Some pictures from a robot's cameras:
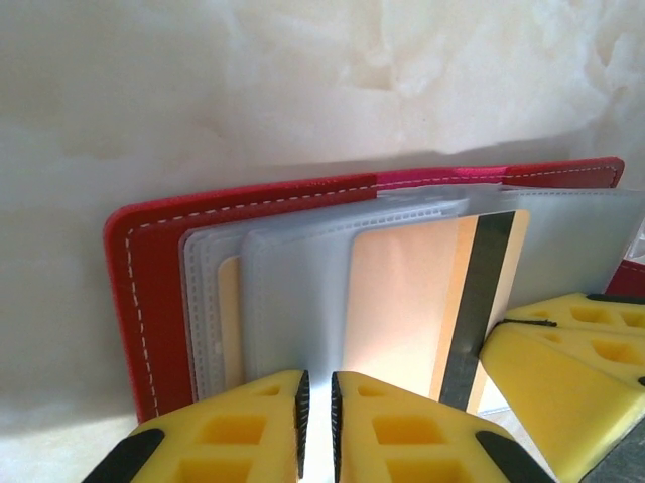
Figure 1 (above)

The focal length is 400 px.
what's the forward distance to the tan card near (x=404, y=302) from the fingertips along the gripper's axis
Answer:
1.4 centimeters.
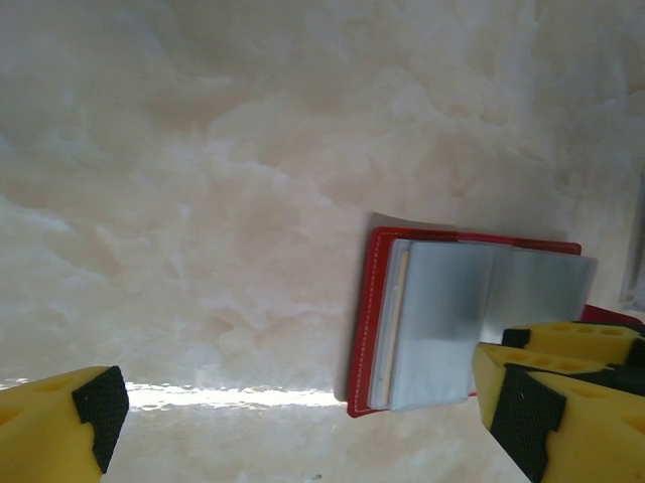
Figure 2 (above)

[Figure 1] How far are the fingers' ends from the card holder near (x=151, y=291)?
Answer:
4.6 centimeters.
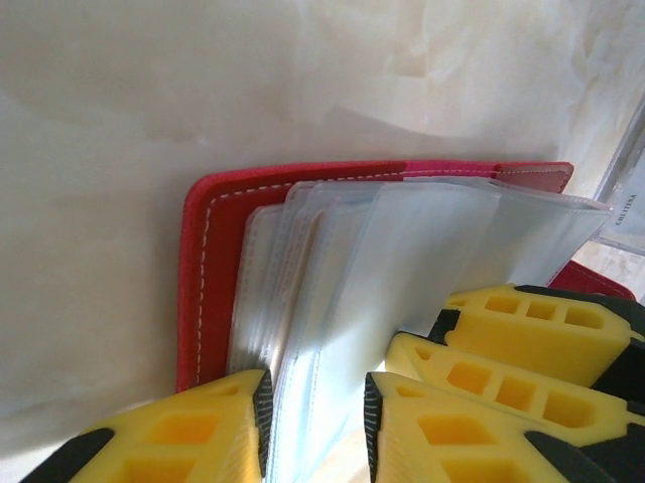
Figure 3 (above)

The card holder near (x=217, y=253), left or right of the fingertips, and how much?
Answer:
Left 1.9 centimeters.
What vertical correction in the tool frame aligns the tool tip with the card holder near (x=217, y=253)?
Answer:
Up 3.9 centimeters.
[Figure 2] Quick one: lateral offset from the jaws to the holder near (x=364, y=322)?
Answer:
Right 2.4 centimeters.
